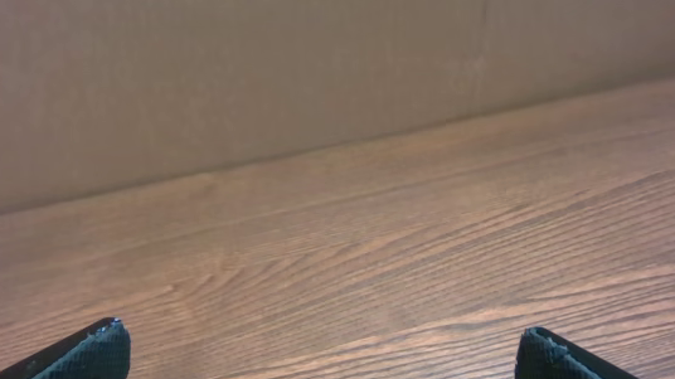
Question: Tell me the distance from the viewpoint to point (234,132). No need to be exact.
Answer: 0.59 meters.

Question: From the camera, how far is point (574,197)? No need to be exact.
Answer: 0.44 meters.

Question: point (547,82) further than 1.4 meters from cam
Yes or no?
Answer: No.

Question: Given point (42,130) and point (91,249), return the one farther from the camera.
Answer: Point (42,130).

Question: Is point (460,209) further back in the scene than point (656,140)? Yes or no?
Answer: No.

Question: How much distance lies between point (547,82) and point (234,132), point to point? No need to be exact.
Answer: 0.50 meters.

